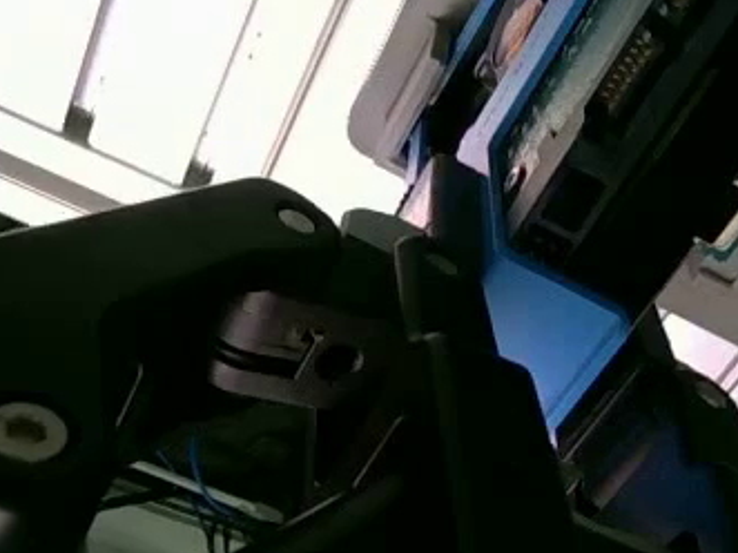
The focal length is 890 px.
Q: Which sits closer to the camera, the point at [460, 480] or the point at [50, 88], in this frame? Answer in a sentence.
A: The closer one is the point at [460, 480].
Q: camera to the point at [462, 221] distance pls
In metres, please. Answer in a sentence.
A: It's roughly 0.134 m from the lens.
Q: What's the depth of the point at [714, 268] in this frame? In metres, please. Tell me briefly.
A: Roughly 0.273 m from the viewpoint.
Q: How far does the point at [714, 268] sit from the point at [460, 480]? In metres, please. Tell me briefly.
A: Close to 0.222 m.
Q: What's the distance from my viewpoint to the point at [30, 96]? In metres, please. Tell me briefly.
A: About 0.287 m from the camera.
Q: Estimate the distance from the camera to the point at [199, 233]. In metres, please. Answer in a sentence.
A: I'd say 0.102 m.
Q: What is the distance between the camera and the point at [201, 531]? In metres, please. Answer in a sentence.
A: It's roughly 1.303 m from the lens.
